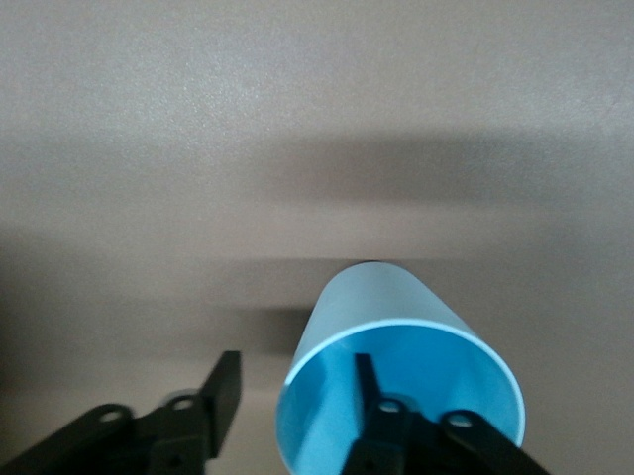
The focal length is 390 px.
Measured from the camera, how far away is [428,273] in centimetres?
19.1

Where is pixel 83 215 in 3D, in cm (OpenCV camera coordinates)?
(-11.7, -1.3, 18.9)

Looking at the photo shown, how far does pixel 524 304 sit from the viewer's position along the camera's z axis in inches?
7.64

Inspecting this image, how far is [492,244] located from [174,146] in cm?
15.9

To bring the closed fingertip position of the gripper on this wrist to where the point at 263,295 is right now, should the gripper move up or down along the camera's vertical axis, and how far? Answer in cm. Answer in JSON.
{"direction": "up", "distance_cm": 3.5}

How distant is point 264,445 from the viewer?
0.733 ft

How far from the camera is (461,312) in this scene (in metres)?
0.197

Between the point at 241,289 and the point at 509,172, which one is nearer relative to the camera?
the point at 509,172

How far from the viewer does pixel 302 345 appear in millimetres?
128

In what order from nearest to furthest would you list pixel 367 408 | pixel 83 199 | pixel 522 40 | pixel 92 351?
pixel 367 408 → pixel 522 40 → pixel 83 199 → pixel 92 351

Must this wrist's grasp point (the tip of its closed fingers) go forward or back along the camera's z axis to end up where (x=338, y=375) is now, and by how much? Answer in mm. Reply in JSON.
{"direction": "forward", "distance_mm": 21}

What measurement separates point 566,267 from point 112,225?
8.89 inches

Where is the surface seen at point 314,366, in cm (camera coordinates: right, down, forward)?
(-0.3, 5.7, 17.4)

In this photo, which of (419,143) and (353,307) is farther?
(419,143)

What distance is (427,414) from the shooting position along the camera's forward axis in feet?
0.532

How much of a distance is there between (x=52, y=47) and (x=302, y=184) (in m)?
0.126

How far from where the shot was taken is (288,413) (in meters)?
0.129

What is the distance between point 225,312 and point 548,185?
0.557 ft

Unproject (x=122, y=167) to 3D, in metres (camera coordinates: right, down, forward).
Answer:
(-0.094, -0.035, 0.182)

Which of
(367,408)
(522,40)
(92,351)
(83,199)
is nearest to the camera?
(367,408)

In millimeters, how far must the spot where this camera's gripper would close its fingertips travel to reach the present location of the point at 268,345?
45

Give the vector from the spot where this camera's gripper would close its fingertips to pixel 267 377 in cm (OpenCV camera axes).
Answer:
(-1.8, 1.3, 4.6)

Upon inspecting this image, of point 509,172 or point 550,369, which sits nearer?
point 509,172

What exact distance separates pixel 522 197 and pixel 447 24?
0.085 meters

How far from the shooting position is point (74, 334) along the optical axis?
0.207m

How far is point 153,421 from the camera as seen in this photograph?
0.115m

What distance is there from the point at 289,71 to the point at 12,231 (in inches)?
6.29
